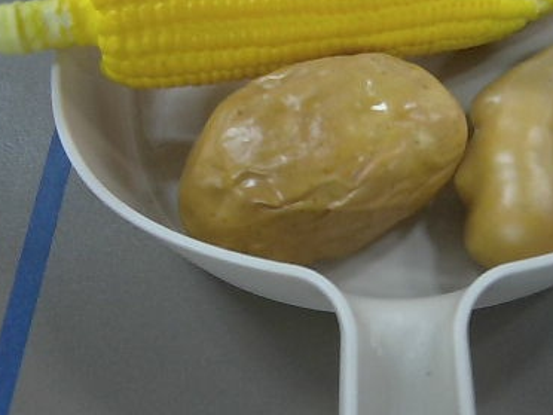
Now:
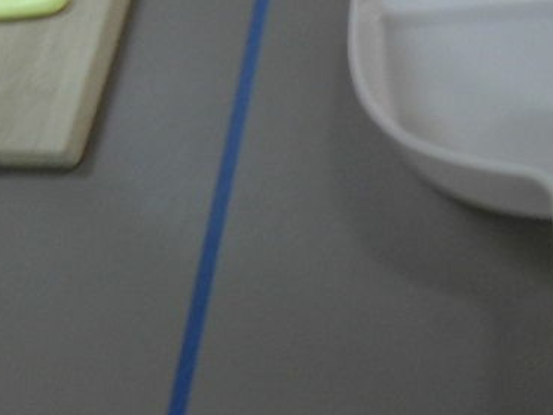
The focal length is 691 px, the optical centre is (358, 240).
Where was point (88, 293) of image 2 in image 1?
out of view
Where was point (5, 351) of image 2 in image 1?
out of view
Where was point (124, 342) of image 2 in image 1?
out of view
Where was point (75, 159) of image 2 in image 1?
out of view
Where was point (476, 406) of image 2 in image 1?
out of view
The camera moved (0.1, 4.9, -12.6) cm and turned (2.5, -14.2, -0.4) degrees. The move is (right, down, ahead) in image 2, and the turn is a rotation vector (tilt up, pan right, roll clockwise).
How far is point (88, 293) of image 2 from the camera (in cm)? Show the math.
Same point in image 1: out of view, so can't triangulate
Estimated depth ≈ 39.4 cm
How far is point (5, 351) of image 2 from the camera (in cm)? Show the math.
Same point in image 1: out of view, so can't triangulate
Estimated depth ≈ 39.1 cm
